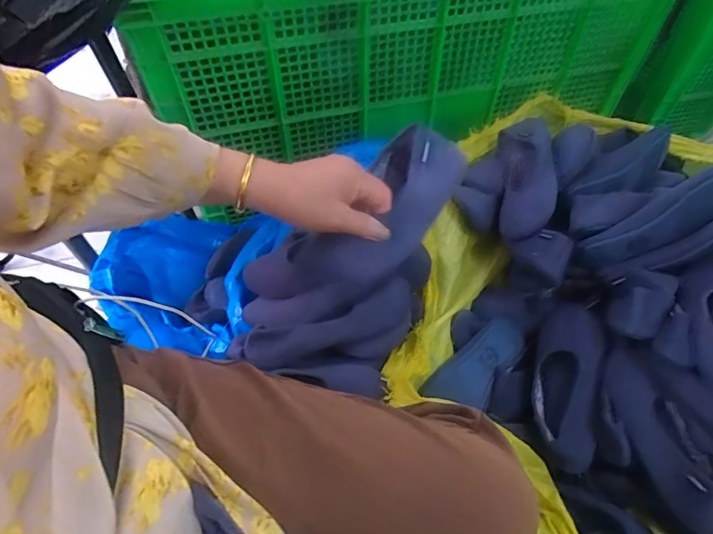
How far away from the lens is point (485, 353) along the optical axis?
28.16 inches

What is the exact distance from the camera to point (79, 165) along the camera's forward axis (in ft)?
1.14

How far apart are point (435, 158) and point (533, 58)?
0.61 metres

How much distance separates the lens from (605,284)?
2.560 ft

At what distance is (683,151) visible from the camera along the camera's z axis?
2.897ft

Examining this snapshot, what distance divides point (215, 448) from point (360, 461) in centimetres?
10.3

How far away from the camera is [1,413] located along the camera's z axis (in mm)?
173

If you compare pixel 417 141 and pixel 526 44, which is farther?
pixel 526 44

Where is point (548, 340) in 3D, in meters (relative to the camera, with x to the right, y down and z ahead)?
(0.325, 0.124, 0.750)

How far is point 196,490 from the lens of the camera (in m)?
0.30

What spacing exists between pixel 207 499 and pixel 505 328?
57.0 centimetres

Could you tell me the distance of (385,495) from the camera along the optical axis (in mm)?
316

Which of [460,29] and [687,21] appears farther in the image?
[687,21]

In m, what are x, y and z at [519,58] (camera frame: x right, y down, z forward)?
(0.339, -0.432, 0.922)

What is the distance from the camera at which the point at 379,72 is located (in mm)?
844

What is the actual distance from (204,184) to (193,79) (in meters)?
0.46

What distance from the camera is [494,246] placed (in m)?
0.89

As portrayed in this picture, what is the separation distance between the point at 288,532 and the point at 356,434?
78 millimetres

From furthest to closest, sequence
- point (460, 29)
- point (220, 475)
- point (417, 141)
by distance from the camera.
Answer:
point (460, 29) → point (417, 141) → point (220, 475)

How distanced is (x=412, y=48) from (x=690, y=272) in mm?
614

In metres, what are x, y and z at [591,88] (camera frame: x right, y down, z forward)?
(0.552, -0.419, 1.033)

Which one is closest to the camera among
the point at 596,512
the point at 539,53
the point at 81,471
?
the point at 81,471
